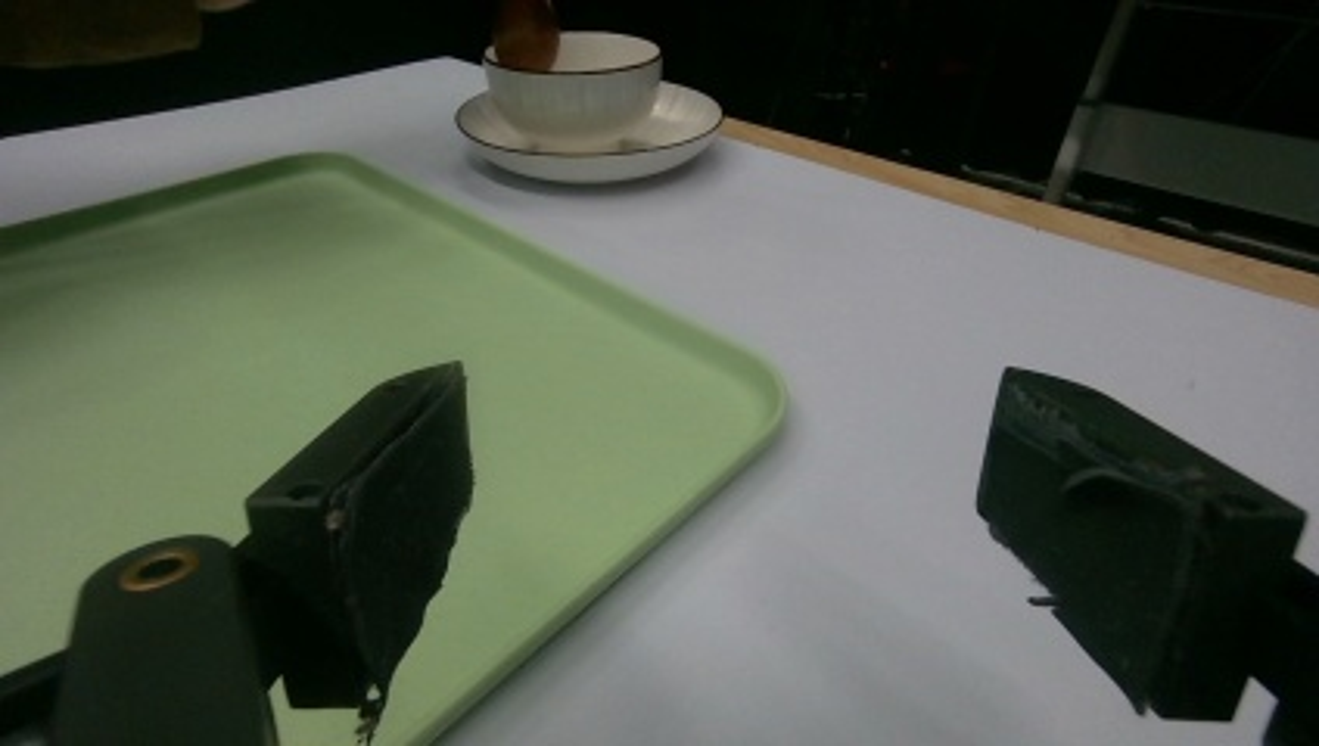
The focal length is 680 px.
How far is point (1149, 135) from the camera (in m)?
1.434
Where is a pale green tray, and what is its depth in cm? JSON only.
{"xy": [216, 303], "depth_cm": 31.5}
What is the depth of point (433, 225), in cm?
37.9
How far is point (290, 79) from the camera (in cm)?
72.3
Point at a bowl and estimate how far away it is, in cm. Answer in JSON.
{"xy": [573, 104], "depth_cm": 39.8}
